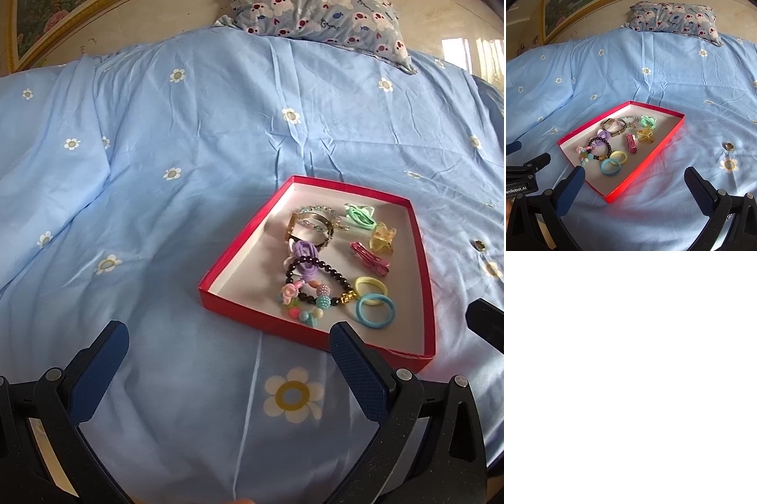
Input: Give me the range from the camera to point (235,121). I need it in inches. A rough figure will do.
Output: 21 in
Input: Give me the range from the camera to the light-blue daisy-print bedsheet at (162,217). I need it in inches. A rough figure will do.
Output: 16 in
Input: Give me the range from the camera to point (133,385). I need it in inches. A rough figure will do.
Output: 7 in
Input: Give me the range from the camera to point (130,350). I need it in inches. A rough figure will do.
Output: 8 in
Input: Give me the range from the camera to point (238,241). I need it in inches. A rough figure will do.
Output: 10 in
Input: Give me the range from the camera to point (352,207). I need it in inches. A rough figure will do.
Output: 13 in
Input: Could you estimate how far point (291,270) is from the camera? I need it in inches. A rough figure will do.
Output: 9 in
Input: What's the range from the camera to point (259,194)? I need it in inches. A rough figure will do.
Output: 17 in
